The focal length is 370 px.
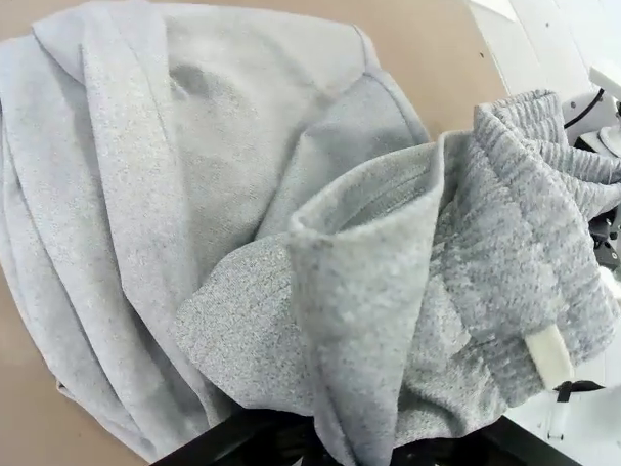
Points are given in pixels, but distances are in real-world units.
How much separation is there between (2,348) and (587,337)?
220mm

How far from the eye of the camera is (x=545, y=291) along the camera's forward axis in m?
0.072

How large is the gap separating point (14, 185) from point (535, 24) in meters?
1.583

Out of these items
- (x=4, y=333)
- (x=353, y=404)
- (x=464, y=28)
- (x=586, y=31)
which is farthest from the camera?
(x=586, y=31)

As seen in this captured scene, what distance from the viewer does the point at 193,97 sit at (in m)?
0.200

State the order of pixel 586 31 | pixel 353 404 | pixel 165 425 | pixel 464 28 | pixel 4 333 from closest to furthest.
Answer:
1. pixel 353 404
2. pixel 4 333
3. pixel 165 425
4. pixel 464 28
5. pixel 586 31

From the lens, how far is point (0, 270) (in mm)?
130

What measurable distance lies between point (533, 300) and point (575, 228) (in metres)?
0.020

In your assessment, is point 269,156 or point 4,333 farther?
point 269,156

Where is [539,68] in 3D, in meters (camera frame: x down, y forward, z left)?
(-0.606, 1.083, -0.841)

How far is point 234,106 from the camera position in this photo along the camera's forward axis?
21.3 centimetres

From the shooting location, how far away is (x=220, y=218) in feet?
0.650

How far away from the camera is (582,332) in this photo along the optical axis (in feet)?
0.228

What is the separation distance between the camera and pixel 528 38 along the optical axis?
106.4cm

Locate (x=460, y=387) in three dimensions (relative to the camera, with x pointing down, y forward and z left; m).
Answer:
(0.035, 0.075, -0.035)

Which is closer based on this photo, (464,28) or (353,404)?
(353,404)

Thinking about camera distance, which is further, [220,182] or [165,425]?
[220,182]

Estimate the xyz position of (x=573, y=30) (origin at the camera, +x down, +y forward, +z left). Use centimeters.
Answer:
(-75.9, 98.0, -98.2)

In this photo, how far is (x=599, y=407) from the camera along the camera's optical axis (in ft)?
1.470

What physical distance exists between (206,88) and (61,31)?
97 millimetres

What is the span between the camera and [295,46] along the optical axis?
0.828 feet

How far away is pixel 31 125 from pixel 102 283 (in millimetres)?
91
